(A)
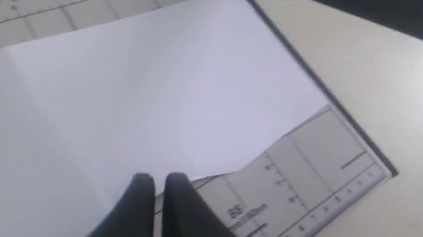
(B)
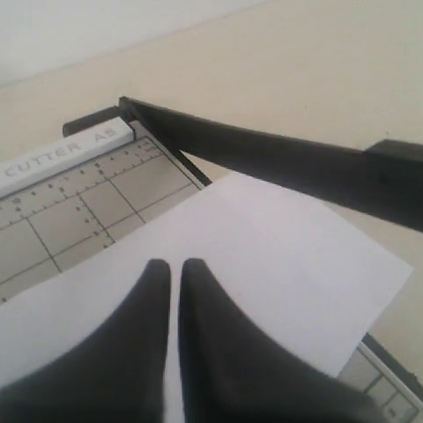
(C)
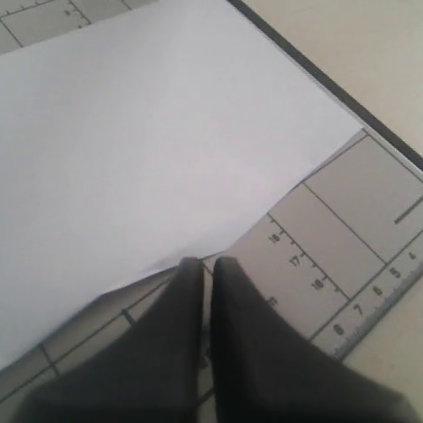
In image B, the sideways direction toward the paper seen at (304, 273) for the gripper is right.
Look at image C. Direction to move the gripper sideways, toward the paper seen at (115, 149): left.
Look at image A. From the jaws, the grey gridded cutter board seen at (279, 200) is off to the right as seen in the photo.
